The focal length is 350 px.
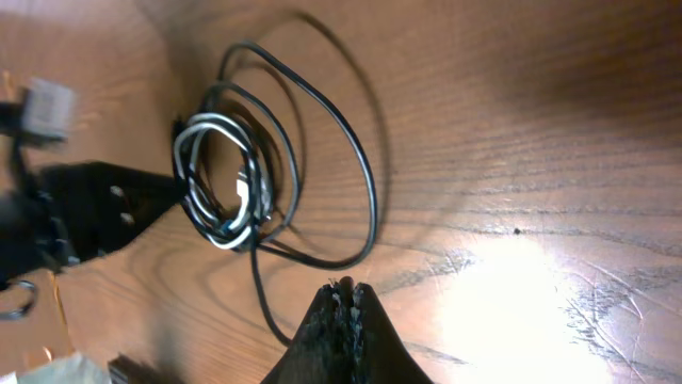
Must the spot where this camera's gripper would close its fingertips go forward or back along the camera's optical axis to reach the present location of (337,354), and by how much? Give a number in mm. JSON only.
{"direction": "back", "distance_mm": 34}

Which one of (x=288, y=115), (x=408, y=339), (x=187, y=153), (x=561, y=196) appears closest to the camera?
(x=561, y=196)

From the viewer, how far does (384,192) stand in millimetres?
206

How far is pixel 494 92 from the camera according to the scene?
15.9cm

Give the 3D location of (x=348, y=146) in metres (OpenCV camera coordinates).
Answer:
(0.007, -0.027, 0.216)

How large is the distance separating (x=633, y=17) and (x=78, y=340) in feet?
3.486

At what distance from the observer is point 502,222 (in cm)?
16.6

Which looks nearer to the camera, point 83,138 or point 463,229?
point 463,229

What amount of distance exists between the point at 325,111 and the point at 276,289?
0.506ft

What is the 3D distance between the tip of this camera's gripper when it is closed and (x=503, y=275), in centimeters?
11.2

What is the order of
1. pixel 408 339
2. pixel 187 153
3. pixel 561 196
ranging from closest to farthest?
pixel 561 196, pixel 408 339, pixel 187 153

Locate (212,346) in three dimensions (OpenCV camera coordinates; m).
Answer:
(-0.138, 0.171, 0.378)

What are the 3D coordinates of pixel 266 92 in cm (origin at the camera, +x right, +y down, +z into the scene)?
(-5.2, -7.3, 25.6)

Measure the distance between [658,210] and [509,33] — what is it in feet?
0.301

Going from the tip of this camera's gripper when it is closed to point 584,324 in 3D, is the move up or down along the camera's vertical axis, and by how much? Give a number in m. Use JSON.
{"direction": "down", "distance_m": 0.024}

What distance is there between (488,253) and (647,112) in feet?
0.280

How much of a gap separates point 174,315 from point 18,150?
0.902 feet

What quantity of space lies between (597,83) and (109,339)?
31.10 inches

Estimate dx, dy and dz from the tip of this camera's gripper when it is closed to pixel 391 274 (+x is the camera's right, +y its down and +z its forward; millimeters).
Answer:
(33, 17, 117)

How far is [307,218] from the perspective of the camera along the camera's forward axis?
0.251 metres

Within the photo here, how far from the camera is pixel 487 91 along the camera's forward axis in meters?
0.161

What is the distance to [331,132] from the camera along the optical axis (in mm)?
223

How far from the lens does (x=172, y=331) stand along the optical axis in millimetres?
441

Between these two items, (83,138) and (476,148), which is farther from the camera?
(83,138)

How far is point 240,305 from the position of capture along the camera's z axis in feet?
1.078

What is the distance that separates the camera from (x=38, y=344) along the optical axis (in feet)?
2.695

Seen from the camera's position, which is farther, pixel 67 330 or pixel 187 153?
pixel 67 330
